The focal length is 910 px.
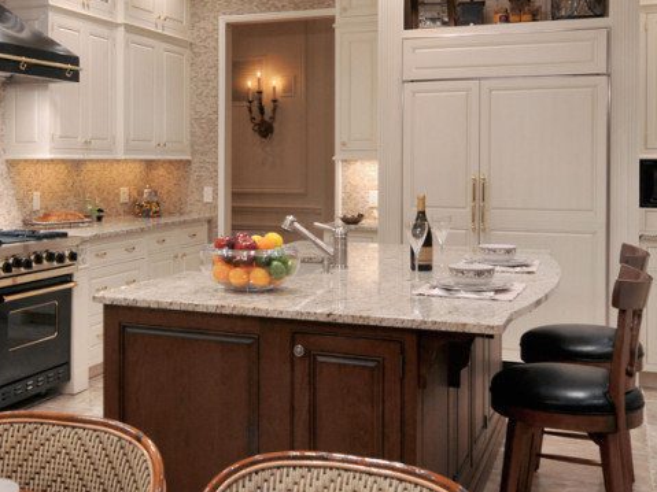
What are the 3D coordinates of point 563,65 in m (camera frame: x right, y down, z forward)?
(1.34, -1.06, 5.49)

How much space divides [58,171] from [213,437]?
3.51 meters

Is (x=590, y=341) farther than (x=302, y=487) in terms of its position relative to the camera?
Yes

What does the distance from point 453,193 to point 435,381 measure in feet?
9.76

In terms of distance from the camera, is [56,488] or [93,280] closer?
[56,488]

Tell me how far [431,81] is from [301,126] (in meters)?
2.35

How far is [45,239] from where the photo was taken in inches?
185

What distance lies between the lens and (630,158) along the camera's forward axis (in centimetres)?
545

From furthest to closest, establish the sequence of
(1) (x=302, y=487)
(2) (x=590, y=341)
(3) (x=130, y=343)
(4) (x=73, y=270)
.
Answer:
(4) (x=73, y=270), (2) (x=590, y=341), (3) (x=130, y=343), (1) (x=302, y=487)

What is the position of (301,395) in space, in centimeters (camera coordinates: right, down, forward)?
(-9, 44, 277)

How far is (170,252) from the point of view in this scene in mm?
6227

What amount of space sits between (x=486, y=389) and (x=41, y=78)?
273 centimetres

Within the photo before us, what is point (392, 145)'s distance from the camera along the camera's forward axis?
5757 millimetres

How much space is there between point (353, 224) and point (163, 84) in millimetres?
1684

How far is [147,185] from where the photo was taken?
22.6ft

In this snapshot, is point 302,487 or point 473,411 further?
point 473,411

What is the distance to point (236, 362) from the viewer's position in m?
2.82

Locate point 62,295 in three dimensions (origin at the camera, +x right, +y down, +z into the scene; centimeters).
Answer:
(-146, 28, 491)

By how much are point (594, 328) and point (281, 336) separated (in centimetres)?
150

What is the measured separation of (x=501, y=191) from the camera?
5637 millimetres

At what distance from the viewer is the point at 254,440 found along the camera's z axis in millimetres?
2837

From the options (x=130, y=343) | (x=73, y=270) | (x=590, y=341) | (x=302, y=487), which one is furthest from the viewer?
(x=73, y=270)

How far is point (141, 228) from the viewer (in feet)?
18.8
